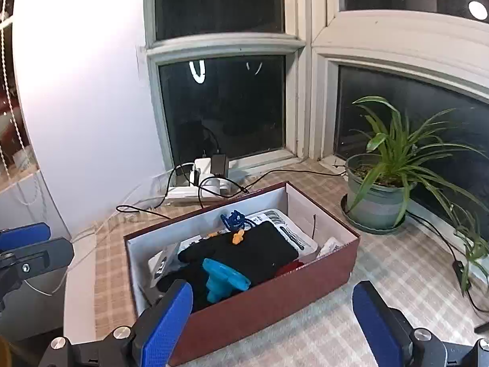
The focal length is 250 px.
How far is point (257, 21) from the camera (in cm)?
49.9
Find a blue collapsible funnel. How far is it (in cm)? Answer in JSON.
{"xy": [225, 279], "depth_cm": 26.8}
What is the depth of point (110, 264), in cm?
41.7
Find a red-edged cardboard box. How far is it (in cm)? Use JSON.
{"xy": [238, 317], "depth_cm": 27.3}
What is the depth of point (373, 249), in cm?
44.8
